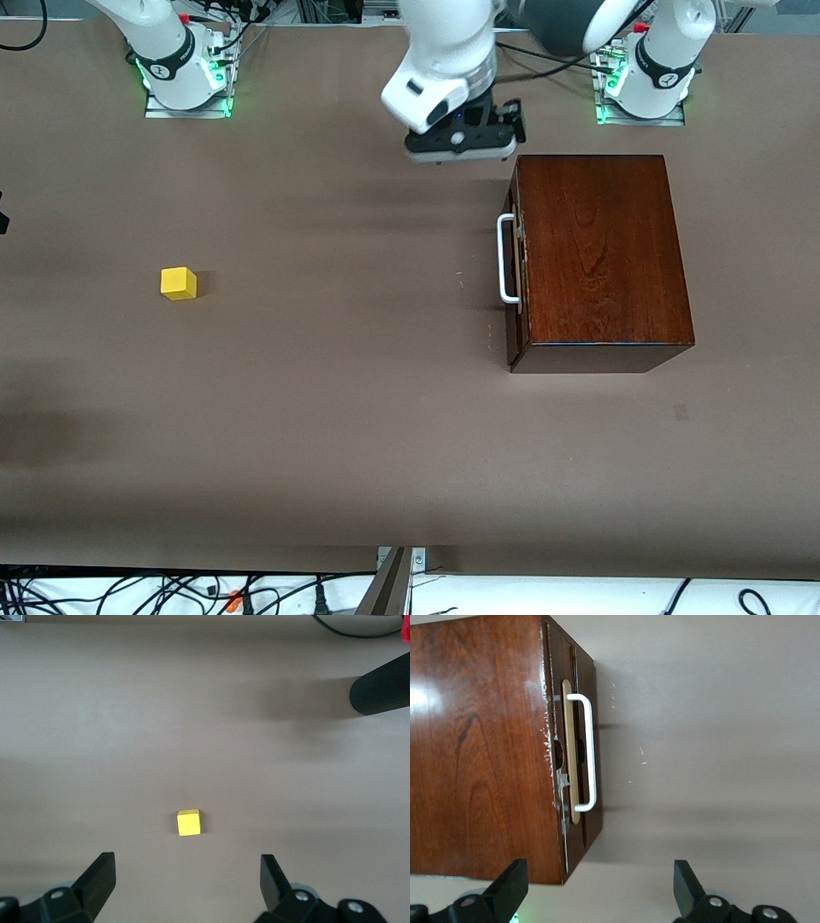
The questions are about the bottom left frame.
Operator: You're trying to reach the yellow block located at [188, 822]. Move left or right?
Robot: left
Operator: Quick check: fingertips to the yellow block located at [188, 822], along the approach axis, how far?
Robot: 40.2 centimeters
